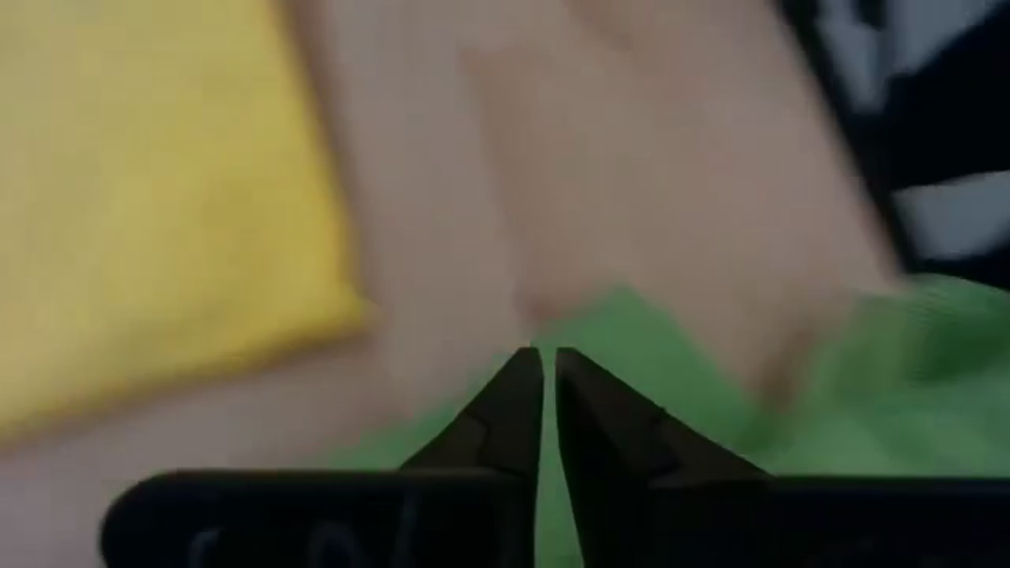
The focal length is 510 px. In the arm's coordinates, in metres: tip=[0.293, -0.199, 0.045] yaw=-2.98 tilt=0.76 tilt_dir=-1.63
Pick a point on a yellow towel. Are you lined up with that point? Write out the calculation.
Yellow towel: at (177, 254)
Spot straight below the gripper: (512, 411)
Gap right in the image ≈ -0.100 m
Gap up in the image ≈ 0.042 m
Image right, in the arm's axes = (cos(yaw), sin(yaw)) = (cos(-2.98), sin(-2.98)) = (-0.987, -0.161)
Image up, in the arm's axes = (-sin(yaw), cos(yaw)) = (0.161, -0.987)
Move = gap right × image right + gap up × image up = -0.100 × (-0.987, -0.161) + 0.042 × (0.161, -0.987) = (0.105, -0.025) m
Goal = tip + move = (0.293, -0.199) + (0.105, -0.025) = (0.398, -0.224) m
Length of the move = √(0.105² + (-0.025)²) = 0.108 m
Lined up (within 0.02 m)? 0.108 ≥ 0.02, so no
